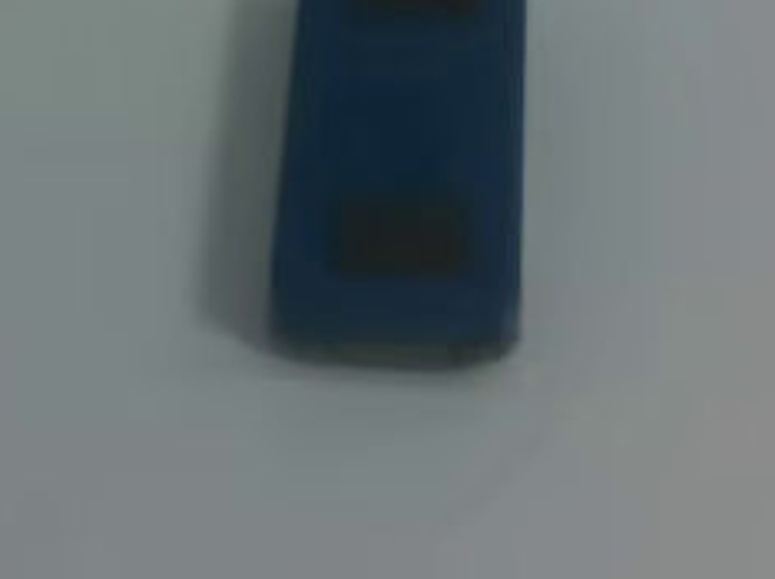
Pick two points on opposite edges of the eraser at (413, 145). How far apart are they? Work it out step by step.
True span ~ 5.4 cm
Edges: (282, 139), (520, 150)
Span in pixels = sqrt((520 - 282)**2 + (150 - 139)**2) = 238 px
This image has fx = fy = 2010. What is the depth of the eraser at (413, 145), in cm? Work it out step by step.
Depth = focal length * true span / span in pixels = 2010 * 5.4 / 238 = 45.6 cm
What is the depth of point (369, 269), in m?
0.447
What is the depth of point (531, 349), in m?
0.457
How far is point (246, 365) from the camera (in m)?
0.456
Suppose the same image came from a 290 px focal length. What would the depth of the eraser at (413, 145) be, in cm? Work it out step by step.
Depth = focal length * true span / span in pixels = 290 * 5.4 / 238 = 6.6 cm
